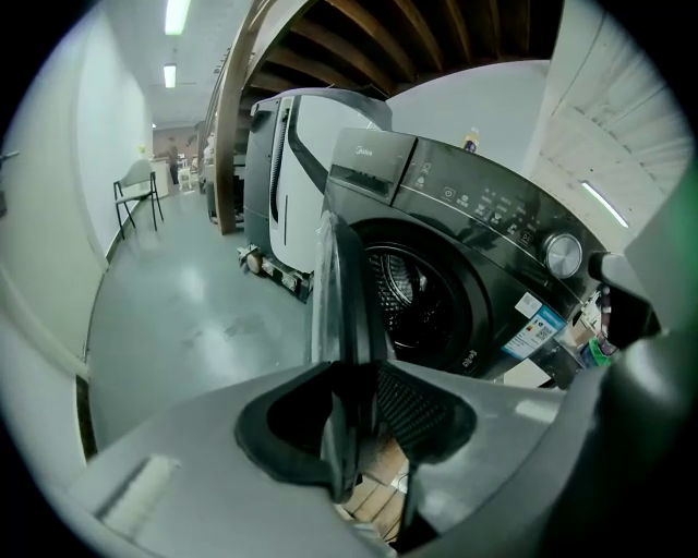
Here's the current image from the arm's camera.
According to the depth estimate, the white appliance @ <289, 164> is 547 millimeters from the camera.
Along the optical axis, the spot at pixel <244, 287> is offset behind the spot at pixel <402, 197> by 643 millimeters.
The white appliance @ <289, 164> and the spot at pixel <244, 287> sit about 739 millimeters from each other.
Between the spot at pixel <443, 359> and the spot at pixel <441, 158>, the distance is 404 millimeters.
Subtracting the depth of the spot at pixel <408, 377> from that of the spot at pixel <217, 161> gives 806 millimeters.
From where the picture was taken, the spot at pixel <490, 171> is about 166 millimeters away.
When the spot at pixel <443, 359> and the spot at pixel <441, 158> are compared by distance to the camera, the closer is the spot at pixel <441, 158>.
